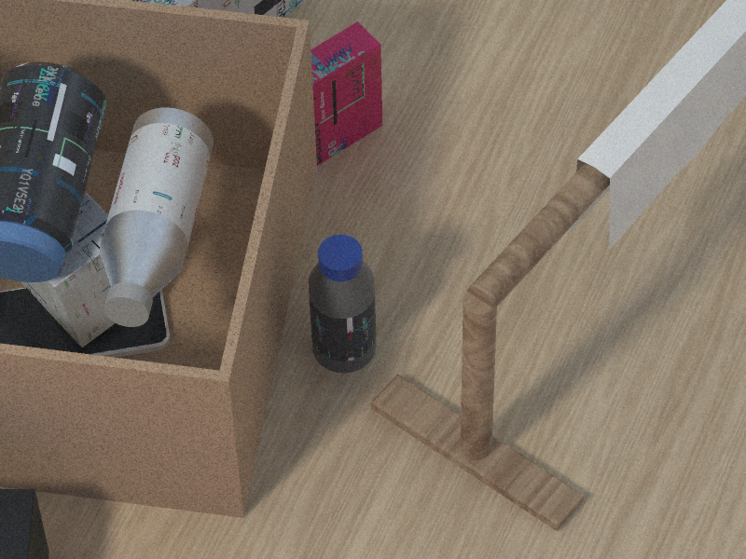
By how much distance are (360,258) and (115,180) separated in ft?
0.862

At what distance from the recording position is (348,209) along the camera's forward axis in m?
2.029

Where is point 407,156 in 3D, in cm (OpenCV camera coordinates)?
(2.5, -9.2, 205.7)

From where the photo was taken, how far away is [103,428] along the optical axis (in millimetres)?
1813

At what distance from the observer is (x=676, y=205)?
2.026 meters

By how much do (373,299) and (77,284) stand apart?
0.664ft

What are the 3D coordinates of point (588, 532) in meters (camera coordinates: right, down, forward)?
(0.146, 0.171, 1.870)

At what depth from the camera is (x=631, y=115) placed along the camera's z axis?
1.820m

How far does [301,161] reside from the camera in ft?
6.428

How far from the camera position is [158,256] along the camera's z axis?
1.835m

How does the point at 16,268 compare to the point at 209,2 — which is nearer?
the point at 16,268

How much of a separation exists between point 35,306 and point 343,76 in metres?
0.275

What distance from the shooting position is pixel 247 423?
1846 mm

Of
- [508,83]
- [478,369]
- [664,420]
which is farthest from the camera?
[508,83]

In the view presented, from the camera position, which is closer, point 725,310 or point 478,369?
point 478,369

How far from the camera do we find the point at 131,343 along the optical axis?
76.80 inches

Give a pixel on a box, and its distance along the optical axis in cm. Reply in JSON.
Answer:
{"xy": [346, 89], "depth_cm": 200.7}

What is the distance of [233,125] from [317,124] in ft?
0.200
